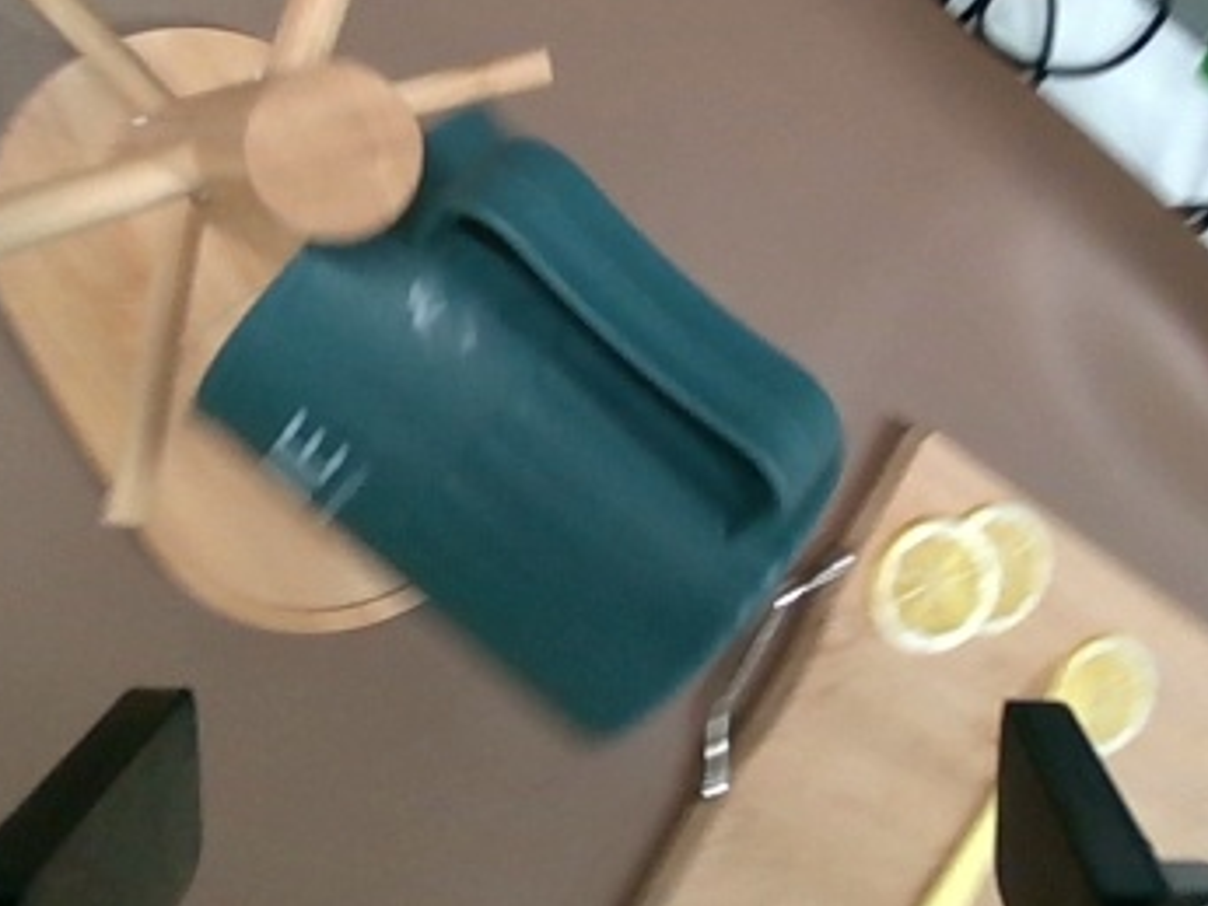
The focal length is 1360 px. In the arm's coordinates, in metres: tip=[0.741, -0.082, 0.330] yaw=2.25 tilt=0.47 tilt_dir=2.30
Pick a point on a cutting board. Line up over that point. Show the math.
Cutting board: at (782, 886)
Where the gripper would land: (422, 601)
Error right in the picture: about 0.215 m
Error up in the picture: about -0.224 m
Picture right, in the arm's axes = (cos(yaw), sin(yaw)) = (cos(2.25), sin(2.25)) = (-0.628, 0.778)
Picture up, in the arm's axes = (-sin(yaw), cos(yaw)) = (-0.778, -0.628)
Move = error right * picture right + error up * picture up = 0.215 * (-0.628, 0.778) + (-0.224) * (-0.778, -0.628) = (0.039, 0.308) m
Target = tip + move = (0.741, -0.082) + (0.039, 0.308) = (0.780, 0.226) m
Distance to move = sqrt(0.039^2 + 0.308^2) = 0.310 m
Lined up to begin with (within 0.02 m)? 0.310 >= 0.02, so no
